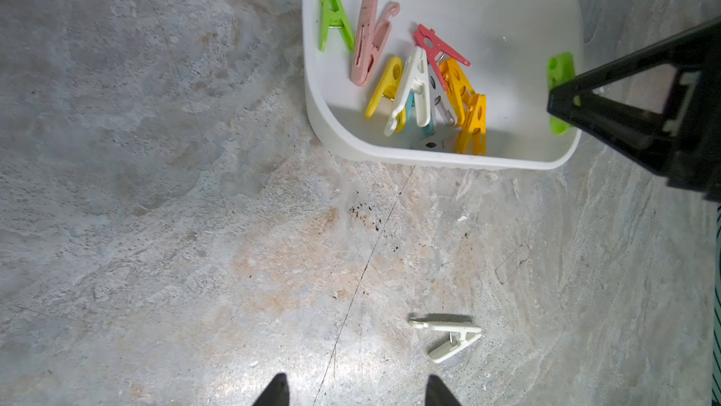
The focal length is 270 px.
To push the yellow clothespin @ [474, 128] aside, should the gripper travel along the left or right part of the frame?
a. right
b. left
a. right
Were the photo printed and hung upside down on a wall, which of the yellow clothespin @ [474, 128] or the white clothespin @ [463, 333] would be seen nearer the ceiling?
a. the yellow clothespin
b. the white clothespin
b. the white clothespin
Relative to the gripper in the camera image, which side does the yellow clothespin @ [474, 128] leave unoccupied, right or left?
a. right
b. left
b. left
